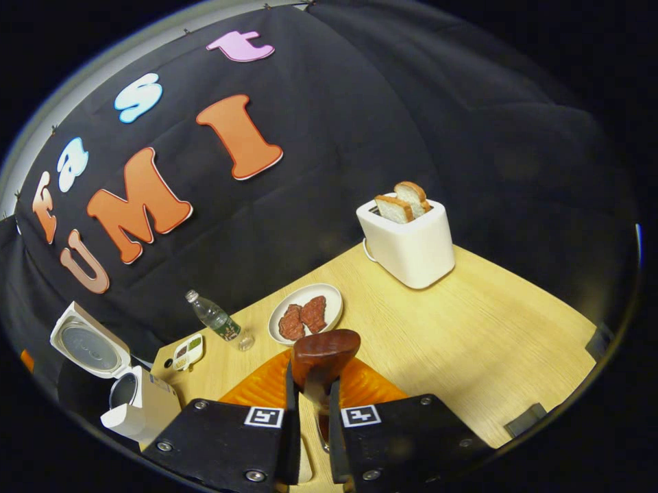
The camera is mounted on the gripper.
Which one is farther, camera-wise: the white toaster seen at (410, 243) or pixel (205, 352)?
Pixel (205, 352) lies farther out.
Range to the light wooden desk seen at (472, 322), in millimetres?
The depth is 286mm.
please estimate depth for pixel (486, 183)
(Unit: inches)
About 19.4in from the camera.
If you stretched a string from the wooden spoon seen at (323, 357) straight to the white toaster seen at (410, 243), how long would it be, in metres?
It comes to 0.300m.
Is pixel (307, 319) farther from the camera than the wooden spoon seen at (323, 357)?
Yes.
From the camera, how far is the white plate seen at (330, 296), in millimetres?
524mm from the camera.
